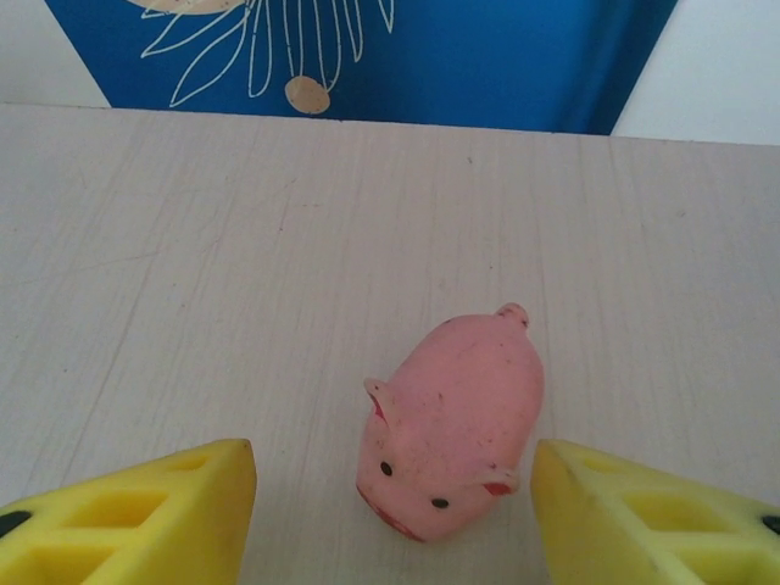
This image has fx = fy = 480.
Input: To reach the small pink plastic pig, how far do I go left or right, up or down, forward or back? A rough figure will do.
Output: 1 centimeter right, 1 centimeter up, 0 centimeters back
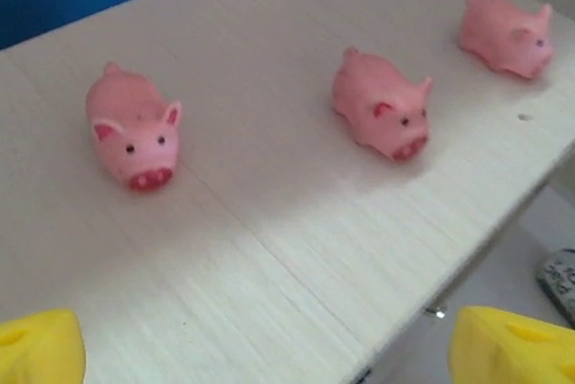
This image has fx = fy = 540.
Input: To reach the end pig seen at [504, 34], how far do I go left or right, up or down, forward or back?
(1) 11 centimeters right, 1 centimeter up, 18 centimeters forward
(2) 11 centimeters left, 1 centimeter up, 18 centimeters forward
Output: 1
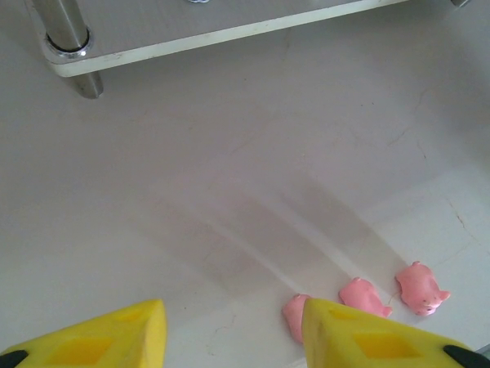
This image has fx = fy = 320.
Input: To reach the silver shelf leg seen at [68, 37], how far do I go left or right, up or down, forward or back?
(1) 11 centimeters left, 8 centimeters down, 16 centimeters forward
(2) 11 centimeters right, 8 centimeters up, 16 centimeters forward
(3) 11 centimeters right, 8 centimeters down, 16 centimeters forward
(4) 11 centimeters left, 8 centimeters up, 16 centimeters forward
Output: 4
